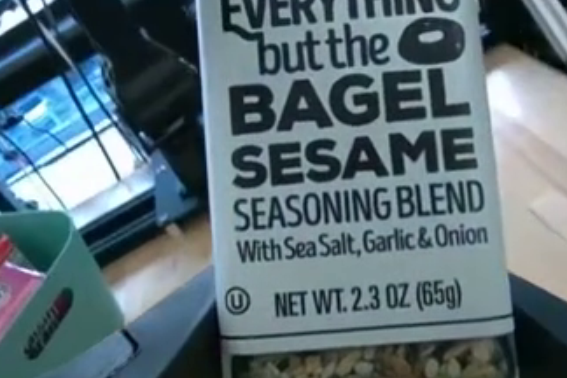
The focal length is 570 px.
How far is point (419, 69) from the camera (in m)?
0.083
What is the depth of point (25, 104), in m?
1.025
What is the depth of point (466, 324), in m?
0.081
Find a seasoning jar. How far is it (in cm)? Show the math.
Location: (347, 146)
Edges: (208, 148), (490, 128)
Size in the image = sqrt((490 - 208)^2 + (148 - 128)^2) = 283 px
Actual size ≈ 4.2 cm
Depth = focal length * actual size / size in the image = 570 * 4.2 / 283 = 8.5 cm
